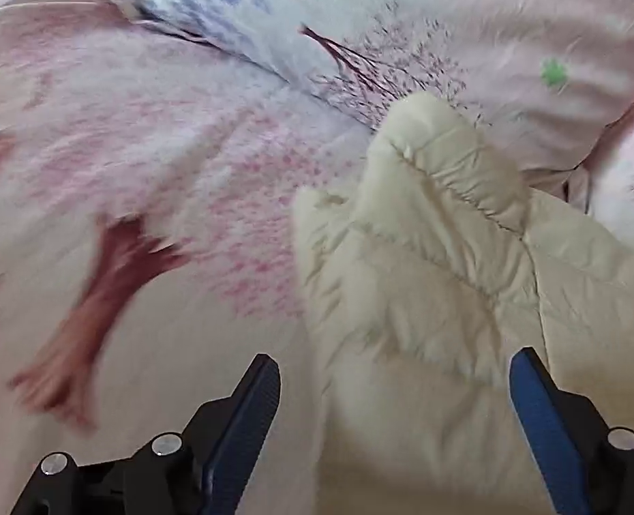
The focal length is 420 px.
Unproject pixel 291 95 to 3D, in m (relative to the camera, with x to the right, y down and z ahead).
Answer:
(-0.022, -0.116, 0.289)

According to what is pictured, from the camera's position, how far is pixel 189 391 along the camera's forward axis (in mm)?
153

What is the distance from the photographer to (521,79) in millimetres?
246

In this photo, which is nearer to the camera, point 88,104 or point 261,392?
point 261,392

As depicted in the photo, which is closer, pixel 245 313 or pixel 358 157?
pixel 245 313

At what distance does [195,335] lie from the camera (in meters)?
0.167

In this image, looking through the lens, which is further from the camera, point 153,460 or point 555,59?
point 555,59

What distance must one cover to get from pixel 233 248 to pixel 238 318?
0.036 metres

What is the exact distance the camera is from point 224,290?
0.606 feet

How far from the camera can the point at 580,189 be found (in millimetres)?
331

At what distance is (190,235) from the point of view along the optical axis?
0.192 m

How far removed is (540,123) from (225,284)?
242 mm

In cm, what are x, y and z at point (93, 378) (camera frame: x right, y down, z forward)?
(-8.6, 4.4, 13.8)

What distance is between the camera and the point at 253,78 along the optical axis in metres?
0.282

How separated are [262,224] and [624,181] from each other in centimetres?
33.2

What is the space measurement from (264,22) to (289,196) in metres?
0.121

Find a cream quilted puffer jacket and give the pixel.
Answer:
(453, 326)

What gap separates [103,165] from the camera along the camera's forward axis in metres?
0.189

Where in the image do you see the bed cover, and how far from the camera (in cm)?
(56, 217), 16.4 cm
